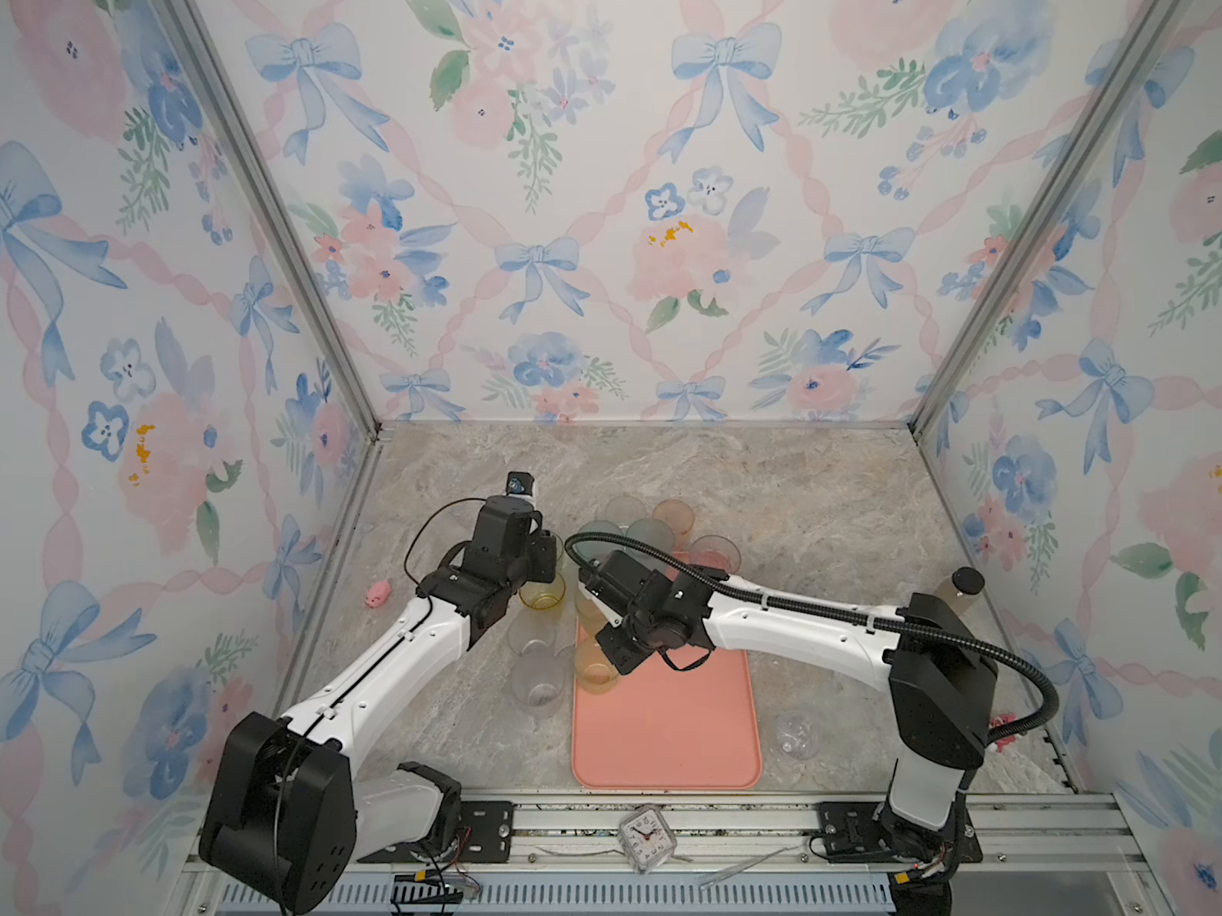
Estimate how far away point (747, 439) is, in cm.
123.4
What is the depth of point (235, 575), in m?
0.83
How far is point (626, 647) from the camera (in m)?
0.75
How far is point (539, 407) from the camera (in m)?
1.25
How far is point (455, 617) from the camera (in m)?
0.56
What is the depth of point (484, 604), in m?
0.60
